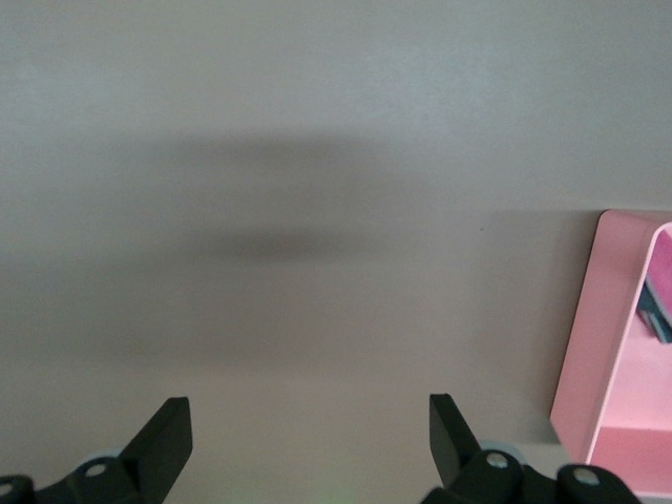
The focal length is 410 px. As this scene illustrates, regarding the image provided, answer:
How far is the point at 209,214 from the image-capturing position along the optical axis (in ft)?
1.569

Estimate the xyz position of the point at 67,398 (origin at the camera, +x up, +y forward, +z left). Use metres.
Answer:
(-0.205, 0.570, 0.383)

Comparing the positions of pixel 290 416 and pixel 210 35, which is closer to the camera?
pixel 210 35

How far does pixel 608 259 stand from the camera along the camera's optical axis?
1.425 feet

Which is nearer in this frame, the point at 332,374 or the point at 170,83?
the point at 170,83

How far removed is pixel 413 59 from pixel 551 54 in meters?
0.141

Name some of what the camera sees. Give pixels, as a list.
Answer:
- cloth [658, 294]

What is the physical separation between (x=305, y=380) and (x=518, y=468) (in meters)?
0.468

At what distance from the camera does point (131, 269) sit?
1.652 ft

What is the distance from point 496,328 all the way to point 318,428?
28.0 centimetres

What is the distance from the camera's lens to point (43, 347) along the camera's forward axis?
0.544 metres

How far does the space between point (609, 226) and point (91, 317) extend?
633mm

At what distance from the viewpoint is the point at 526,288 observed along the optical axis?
0.493 metres

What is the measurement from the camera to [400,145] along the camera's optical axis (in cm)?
44.6

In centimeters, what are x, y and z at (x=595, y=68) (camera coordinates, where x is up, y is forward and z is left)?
(19.0, 41.4, -26.5)

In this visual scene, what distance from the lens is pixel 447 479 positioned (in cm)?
12.2

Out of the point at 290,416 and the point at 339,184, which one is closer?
the point at 339,184

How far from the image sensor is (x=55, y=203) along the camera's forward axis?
1.576 ft
